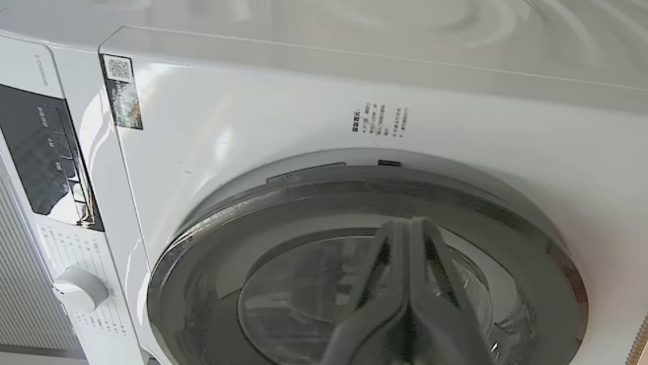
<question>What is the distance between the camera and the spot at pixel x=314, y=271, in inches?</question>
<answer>It's 20.8 in away.</answer>
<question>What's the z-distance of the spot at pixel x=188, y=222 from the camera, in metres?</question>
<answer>0.458 m from the camera.</answer>
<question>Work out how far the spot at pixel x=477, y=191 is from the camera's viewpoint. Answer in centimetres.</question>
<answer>Approximately 38.8 cm.</answer>
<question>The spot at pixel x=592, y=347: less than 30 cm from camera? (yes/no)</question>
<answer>No</answer>
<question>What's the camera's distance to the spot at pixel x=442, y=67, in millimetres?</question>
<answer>Depth: 405 mm.</answer>
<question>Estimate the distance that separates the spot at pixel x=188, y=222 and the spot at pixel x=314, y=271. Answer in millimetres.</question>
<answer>I get 144 mm.</answer>
